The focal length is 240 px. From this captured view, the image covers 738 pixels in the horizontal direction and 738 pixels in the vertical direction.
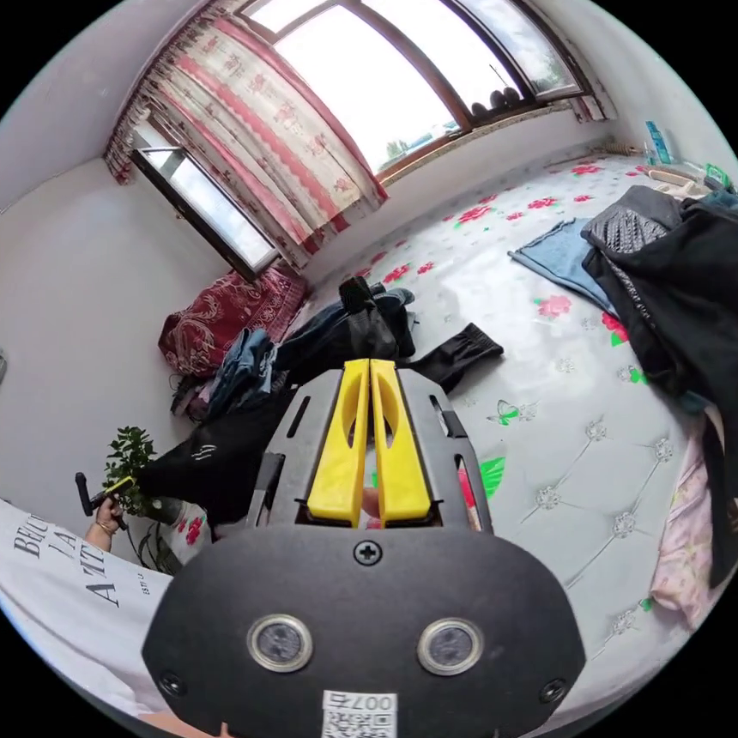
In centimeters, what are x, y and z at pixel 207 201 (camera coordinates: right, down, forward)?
(-143.7, -150.4, 153.3)

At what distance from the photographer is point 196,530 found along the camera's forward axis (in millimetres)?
755

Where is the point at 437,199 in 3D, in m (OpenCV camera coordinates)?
(0.525, -1.267, 1.506)

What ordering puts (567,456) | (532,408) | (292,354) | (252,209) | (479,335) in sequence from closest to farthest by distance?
(567,456)
(532,408)
(479,335)
(292,354)
(252,209)

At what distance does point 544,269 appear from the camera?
58.4 centimetres

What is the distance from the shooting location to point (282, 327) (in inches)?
70.58

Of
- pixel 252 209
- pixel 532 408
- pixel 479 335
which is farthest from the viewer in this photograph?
pixel 252 209

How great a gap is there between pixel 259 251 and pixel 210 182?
927mm

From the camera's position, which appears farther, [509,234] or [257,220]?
[257,220]

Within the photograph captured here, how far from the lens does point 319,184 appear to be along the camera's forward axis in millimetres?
1484

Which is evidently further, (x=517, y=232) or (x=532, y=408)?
(x=517, y=232)

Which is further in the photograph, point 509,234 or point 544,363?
point 509,234

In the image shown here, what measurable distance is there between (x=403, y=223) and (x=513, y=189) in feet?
2.83

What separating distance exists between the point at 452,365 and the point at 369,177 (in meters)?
1.58

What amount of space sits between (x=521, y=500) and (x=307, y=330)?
2.259ft

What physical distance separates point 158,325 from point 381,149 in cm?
226.6

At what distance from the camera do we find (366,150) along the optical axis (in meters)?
1.42

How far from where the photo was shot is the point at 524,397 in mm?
422

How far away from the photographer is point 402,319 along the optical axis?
71.4cm

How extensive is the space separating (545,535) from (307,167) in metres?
2.20

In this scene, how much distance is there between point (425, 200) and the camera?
1.52 meters

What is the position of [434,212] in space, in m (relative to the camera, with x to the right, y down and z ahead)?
(0.498, -1.159, 1.532)

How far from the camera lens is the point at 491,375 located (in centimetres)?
50.7
